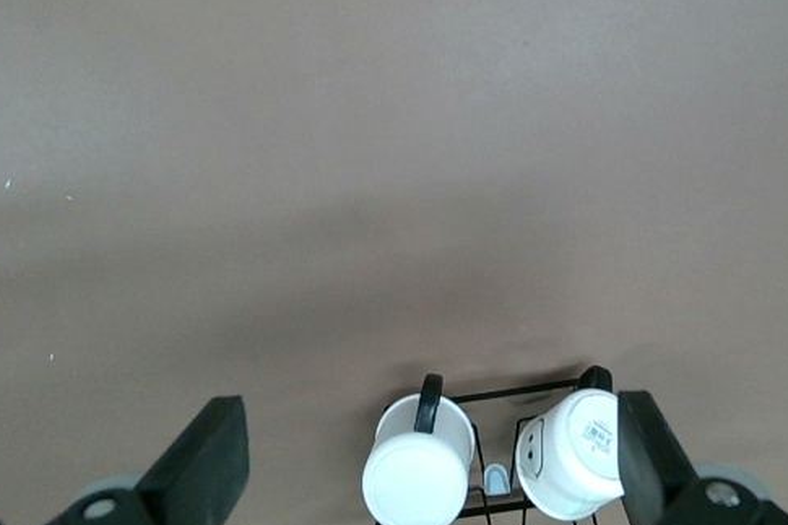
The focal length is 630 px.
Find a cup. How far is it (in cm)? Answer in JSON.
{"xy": [415, 473], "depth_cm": 51.4}
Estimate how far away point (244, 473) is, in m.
0.146
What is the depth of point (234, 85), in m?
0.619
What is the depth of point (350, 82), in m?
0.618
